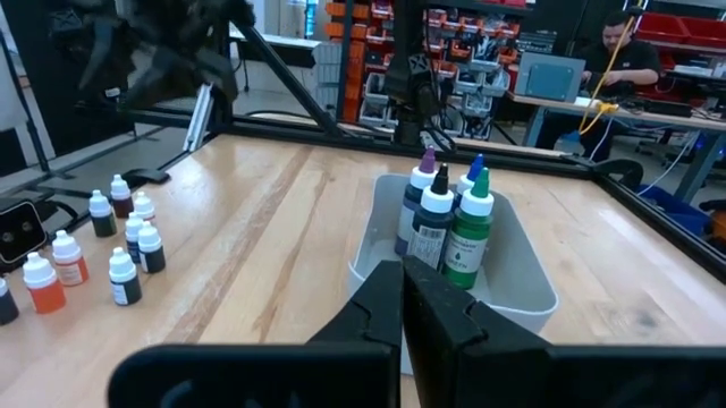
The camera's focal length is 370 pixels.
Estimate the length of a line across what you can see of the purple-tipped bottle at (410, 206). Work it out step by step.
Physical size ≈ 11.4 cm
Endpoints: (395, 248), (433, 148)
Apparent size = √((433 − 395)² + (248 − 148)²) = 107 px
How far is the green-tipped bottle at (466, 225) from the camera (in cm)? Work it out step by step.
Physical size ≈ 3.1 cm
Endpoints: (454, 223), (489, 231)
Apparent size = √((489 − 454)² + (231 − 223)²) = 36 px
Depth = focal length × physical size / apparent size = 370 × 3.1 / 36 = 31.9 cm
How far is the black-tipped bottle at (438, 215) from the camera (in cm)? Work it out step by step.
Physical size ≈ 3.3 cm
Endpoints: (418, 210), (453, 219)
Apparent size = √((453 − 418)² + (219 − 210)²) = 36 px
Depth = focal length × physical size / apparent size = 370 × 3.3 / 36 = 33.9 cm
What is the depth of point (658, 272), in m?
0.432
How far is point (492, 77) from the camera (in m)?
2.154
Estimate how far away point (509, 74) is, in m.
2.171
